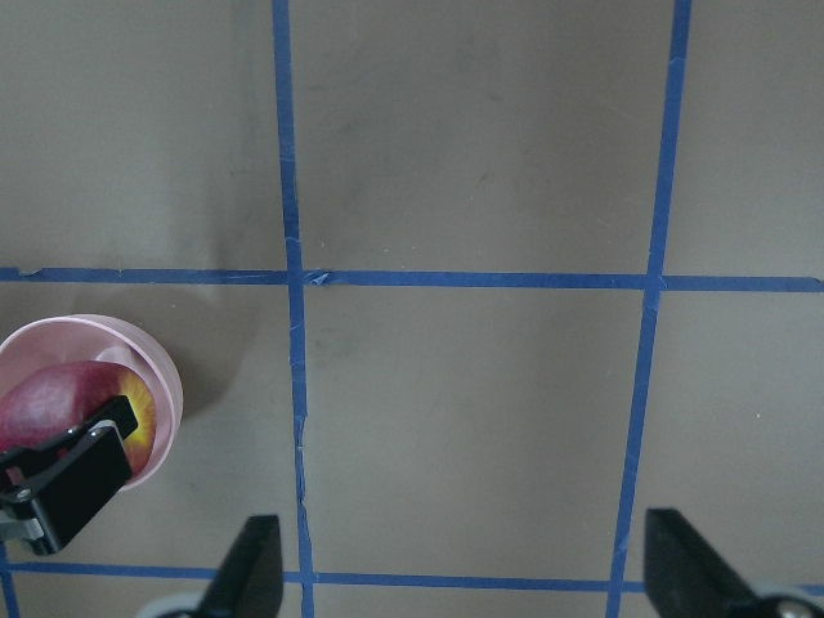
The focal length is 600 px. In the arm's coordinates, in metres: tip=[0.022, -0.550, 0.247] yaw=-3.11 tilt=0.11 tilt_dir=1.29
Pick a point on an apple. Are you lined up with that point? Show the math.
Apple: pixel (65, 393)
Where the gripper would land: (446, 322)
Gap right in the picture ≈ -0.218 m
Gap up in the picture ≈ -0.020 m
Picture right, in the arm's axes = (cos(yaw), sin(yaw)) = (cos(-3.11), sin(-3.11)) = (-1.000, -0.032)
Picture up, in the arm's axes = (-sin(yaw), cos(yaw)) = (0.032, -1.000)
Move = gap right × picture right + gap up × picture up = -0.218 × (-1.000, -0.032) + (-0.020) × (0.032, -1.000) = (0.217, 0.027) m
Goal = tip + move = (0.022, -0.550) + (0.217, 0.027) = (0.239, -0.523) m
Length of the move = √(0.217² + 0.027²) = 0.219 m
Lined up (within 0.02 m)? 0.219 ≥ 0.02, so no
